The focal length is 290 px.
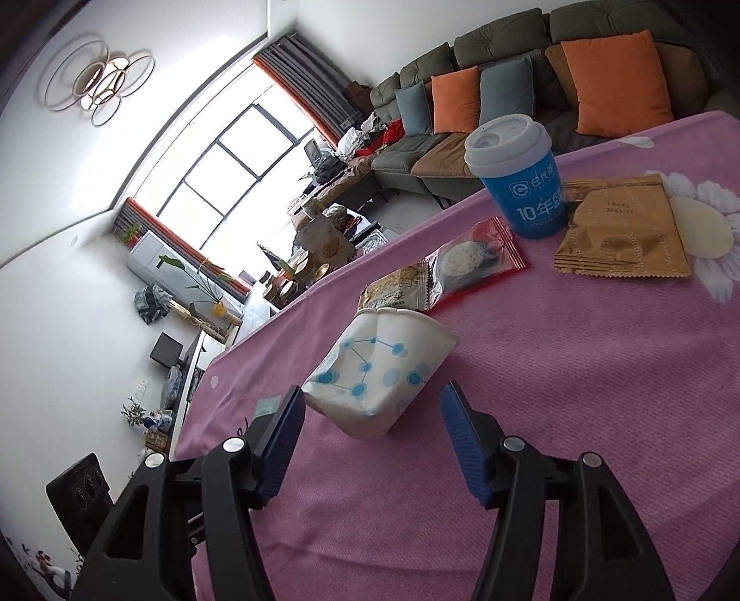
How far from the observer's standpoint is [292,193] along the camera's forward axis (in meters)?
4.176

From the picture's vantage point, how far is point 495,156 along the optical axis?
0.387 ft

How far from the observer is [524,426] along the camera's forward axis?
10.1 centimetres

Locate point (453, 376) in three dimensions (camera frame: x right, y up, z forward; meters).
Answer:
(0.041, -0.029, 0.141)

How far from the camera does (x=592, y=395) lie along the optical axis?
8.7cm

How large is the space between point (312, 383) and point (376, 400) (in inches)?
1.54

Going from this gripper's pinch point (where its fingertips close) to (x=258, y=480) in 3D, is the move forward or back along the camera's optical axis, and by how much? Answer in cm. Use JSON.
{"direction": "back", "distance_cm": 6.2}

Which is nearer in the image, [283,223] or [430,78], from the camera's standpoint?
[430,78]

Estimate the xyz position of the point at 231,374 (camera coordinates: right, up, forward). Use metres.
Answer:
(-0.194, -0.074, 0.351)

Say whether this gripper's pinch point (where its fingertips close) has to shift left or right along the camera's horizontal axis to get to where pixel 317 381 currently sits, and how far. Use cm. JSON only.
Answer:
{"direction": "left", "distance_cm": 3.0}

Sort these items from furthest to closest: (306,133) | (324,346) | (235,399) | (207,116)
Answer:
(306,133), (207,116), (235,399), (324,346)

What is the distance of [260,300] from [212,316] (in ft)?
2.086

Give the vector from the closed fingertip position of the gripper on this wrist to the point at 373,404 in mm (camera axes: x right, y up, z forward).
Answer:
(-1, -1, -6)

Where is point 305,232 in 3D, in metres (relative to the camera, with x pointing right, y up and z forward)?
(-0.256, 0.333, 1.026)

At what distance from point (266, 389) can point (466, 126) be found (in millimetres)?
1493

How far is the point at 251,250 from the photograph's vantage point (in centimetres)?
435.5

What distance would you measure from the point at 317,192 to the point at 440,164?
1.507 metres

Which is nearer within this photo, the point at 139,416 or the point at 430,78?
the point at 430,78

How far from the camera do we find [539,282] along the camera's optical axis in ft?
0.442

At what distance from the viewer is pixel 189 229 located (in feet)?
12.732

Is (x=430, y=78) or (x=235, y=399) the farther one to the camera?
(x=430, y=78)

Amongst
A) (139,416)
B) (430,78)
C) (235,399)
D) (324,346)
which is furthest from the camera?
(139,416)

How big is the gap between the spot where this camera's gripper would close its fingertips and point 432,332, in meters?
0.041

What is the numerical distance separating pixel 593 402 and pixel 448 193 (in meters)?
1.317

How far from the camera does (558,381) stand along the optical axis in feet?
0.333

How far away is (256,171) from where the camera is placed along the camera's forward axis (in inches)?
152.86

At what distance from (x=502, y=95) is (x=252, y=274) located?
382.2 cm
